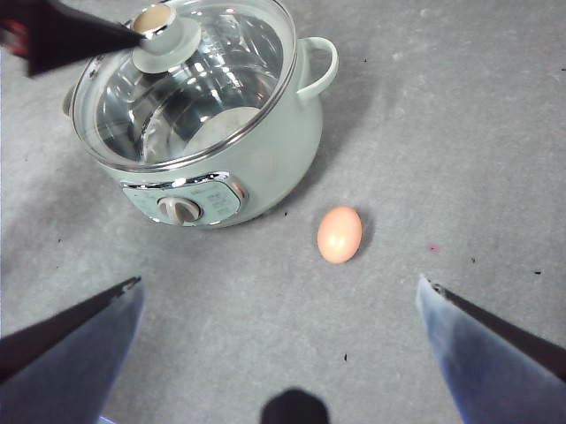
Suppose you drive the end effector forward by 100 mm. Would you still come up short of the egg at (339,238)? yes
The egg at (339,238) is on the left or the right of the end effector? I'm going with right.
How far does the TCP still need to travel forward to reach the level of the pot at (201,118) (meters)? Something like 0.39 m.
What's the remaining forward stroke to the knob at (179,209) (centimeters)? Approx. 23 cm.
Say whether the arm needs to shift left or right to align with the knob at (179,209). Left, judging by the image.
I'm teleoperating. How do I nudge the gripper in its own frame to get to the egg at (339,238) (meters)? In the end effector's own frame, reaching the egg at (339,238) takes a move of 0.05 m right, 0.09 m down and 0.23 m forward.
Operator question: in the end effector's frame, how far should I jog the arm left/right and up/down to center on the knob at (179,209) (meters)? Move the gripper 0.10 m left and 0.06 m down.
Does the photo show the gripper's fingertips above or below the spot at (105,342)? In the photo, the gripper's fingertips are above the spot at (105,342).
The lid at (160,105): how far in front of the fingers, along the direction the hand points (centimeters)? 37 cm more.
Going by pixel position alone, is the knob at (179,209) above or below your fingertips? The knob at (179,209) appears above the fingertips in the photo.
